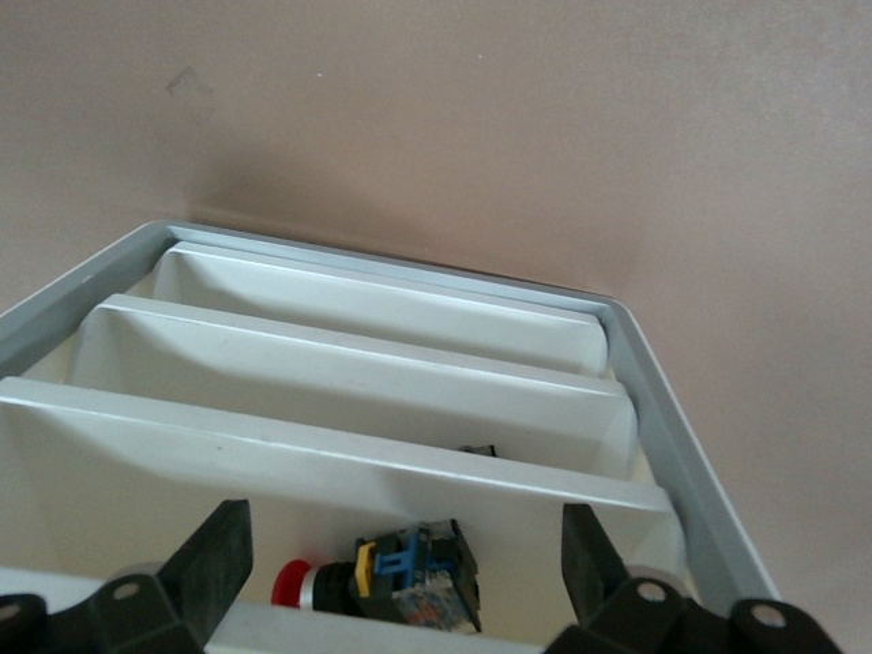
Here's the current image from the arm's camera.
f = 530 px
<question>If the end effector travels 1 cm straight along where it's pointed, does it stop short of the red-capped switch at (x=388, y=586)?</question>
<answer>yes</answer>
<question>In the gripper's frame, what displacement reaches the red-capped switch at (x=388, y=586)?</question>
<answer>left: 0.8 cm / down: 3.1 cm / forward: 2.2 cm</answer>
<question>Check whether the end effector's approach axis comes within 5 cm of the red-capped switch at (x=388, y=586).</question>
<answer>yes</answer>
